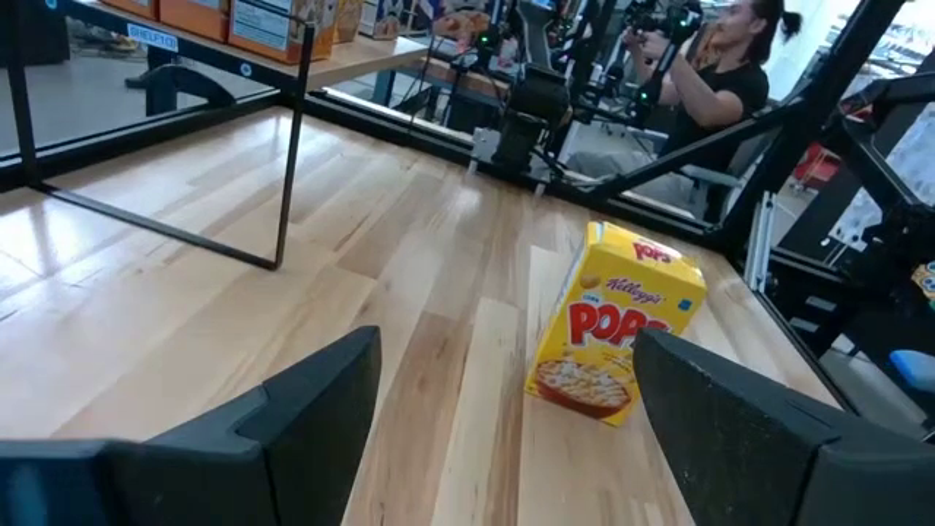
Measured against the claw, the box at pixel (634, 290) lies right.
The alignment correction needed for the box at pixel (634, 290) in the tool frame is 8.8 cm right and 5.5 cm down.
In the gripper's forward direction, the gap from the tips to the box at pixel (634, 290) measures 16.7 cm.
